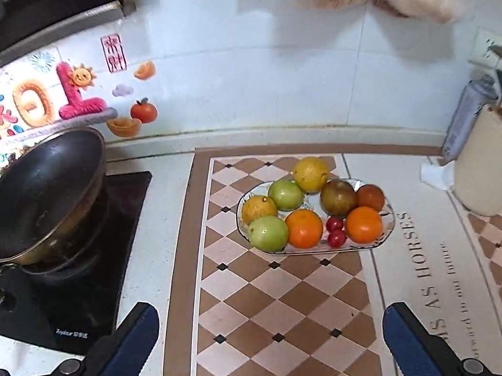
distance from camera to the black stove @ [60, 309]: 41 centimetres
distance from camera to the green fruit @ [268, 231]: 43 centimetres
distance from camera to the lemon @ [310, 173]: 49 centimetres
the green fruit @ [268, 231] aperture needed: 6 centimetres
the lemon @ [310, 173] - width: 6 centimetres
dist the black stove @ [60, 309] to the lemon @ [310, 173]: 51 centimetres
